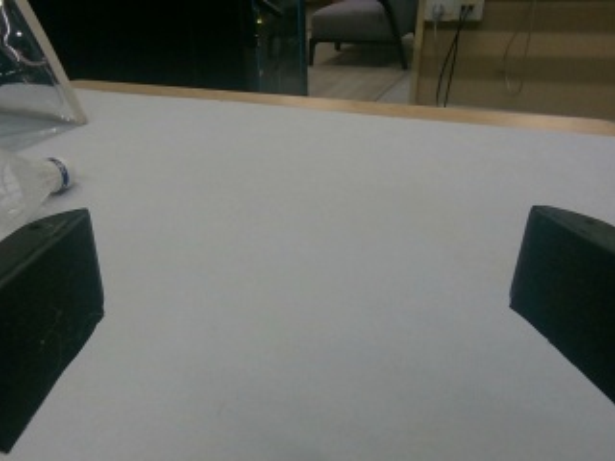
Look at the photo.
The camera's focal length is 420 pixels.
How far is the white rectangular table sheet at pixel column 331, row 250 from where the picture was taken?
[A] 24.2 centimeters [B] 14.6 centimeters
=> [A]
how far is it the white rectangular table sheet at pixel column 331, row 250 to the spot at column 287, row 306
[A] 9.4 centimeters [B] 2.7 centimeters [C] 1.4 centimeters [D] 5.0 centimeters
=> [D]
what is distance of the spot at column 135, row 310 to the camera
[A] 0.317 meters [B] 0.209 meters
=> [B]
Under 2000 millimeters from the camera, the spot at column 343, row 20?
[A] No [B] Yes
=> [A]
